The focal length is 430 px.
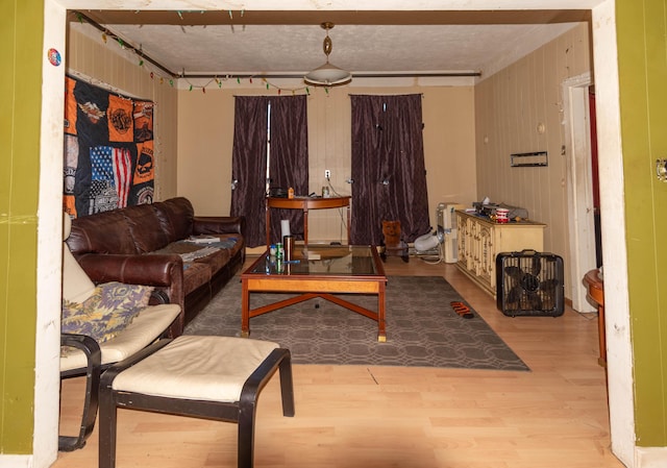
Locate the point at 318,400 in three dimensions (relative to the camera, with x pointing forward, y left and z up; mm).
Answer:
(2160, 77, -846)

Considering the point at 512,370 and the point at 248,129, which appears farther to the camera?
the point at 248,129

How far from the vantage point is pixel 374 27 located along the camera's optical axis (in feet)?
14.5

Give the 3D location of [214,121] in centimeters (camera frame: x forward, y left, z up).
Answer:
(634, 178, 167)

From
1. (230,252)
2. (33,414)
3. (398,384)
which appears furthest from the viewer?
(230,252)

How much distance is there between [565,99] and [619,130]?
8.37ft

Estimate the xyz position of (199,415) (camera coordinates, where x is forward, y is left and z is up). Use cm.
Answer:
(149, 47, -64)

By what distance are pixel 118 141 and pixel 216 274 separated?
190cm

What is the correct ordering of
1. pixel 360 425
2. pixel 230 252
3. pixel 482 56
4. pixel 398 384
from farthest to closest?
pixel 482 56 > pixel 230 252 > pixel 398 384 > pixel 360 425

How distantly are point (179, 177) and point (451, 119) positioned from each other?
164 inches

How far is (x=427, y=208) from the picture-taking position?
20.8ft

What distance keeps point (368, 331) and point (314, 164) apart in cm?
370

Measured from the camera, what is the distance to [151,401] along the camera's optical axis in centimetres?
152

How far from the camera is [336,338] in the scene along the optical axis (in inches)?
120

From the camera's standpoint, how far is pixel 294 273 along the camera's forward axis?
3.01 m

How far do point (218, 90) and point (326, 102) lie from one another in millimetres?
1611

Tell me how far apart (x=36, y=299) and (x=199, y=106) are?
5.24 m

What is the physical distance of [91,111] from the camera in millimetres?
4004

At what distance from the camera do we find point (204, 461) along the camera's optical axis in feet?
5.54

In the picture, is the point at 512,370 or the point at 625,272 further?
the point at 512,370

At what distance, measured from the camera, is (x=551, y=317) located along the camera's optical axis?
353cm

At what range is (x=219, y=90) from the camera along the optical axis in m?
6.29

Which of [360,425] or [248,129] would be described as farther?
[248,129]
